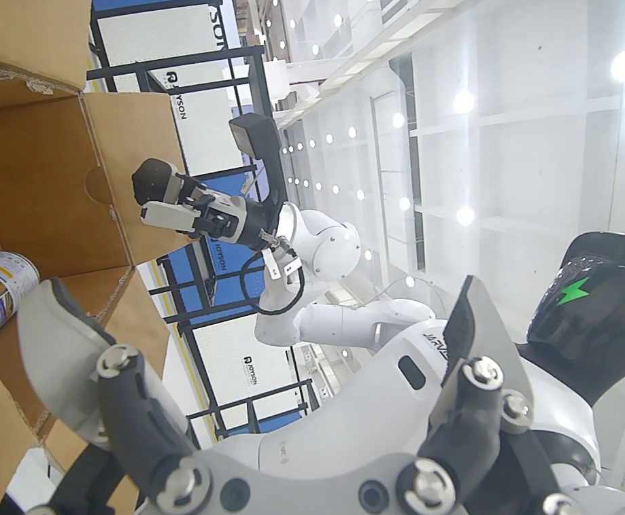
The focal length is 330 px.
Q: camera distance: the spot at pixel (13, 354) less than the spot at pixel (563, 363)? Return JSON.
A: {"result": true}
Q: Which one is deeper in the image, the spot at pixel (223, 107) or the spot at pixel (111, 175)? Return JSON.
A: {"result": "spot at pixel (223, 107)"}
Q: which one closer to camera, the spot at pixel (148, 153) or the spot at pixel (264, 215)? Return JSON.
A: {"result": "spot at pixel (264, 215)"}
